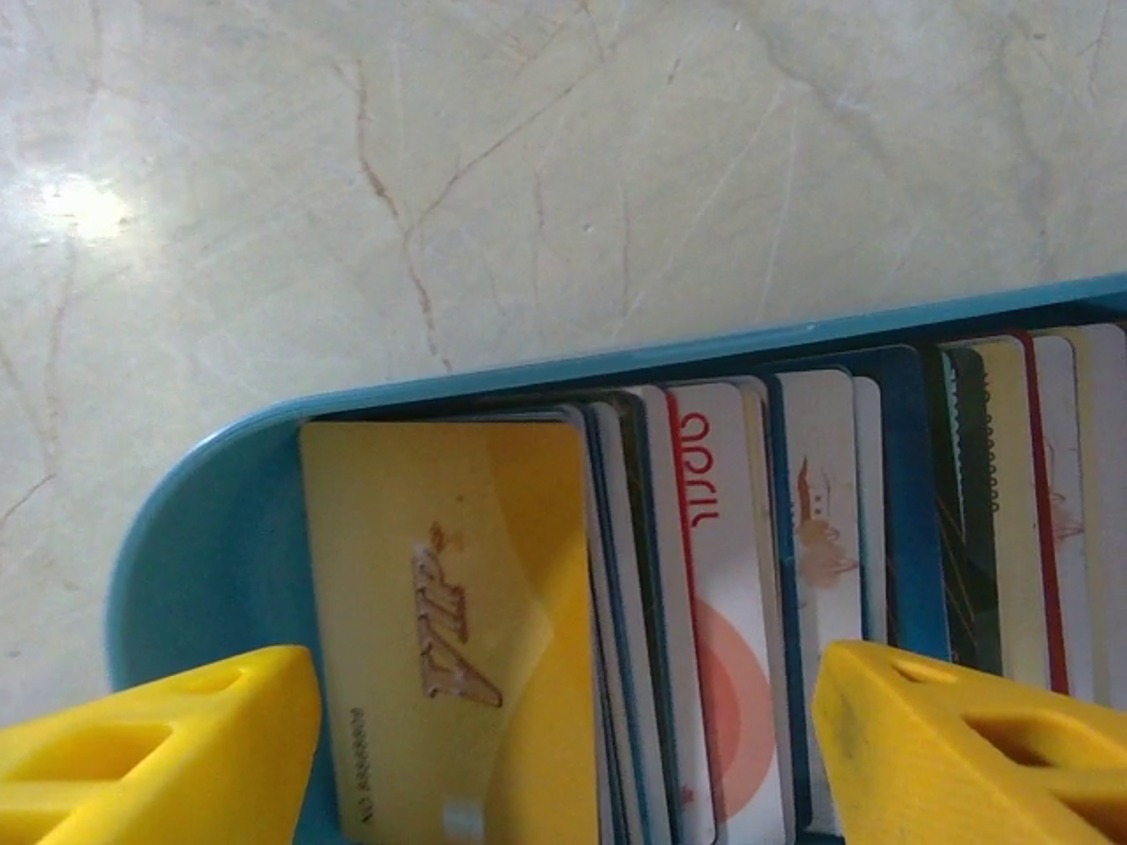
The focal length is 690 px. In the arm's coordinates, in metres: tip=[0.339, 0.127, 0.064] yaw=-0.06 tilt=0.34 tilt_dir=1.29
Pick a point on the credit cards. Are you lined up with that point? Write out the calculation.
Credit cards: pixel (721, 581)
Where the gripper would land: (556, 623)
Offset right in the picture ≈ 0.029 m
Offset up in the picture ≈ 0.005 m
Picture right, in the arm's axes = (cos(yaw), sin(yaw)) = (cos(-0.06), sin(-0.06)) = (0.998, -0.060)
Picture up, in the arm's axes = (-sin(yaw), cos(yaw)) = (0.060, 0.998)
Move = offset right × picture right + offset up × picture up = 0.029 × (0.998, -0.060) + 0.005 × (0.060, 0.998) = (0.029, 0.003) m
Goal = tip + move = (0.339, 0.127) + (0.029, 0.003) = (0.368, 0.130) m
Distance to move = √(0.029² + 0.003²) = 0.029 m
Lined up (within 0.02 m)? 0.029 ≥ 0.02, so no
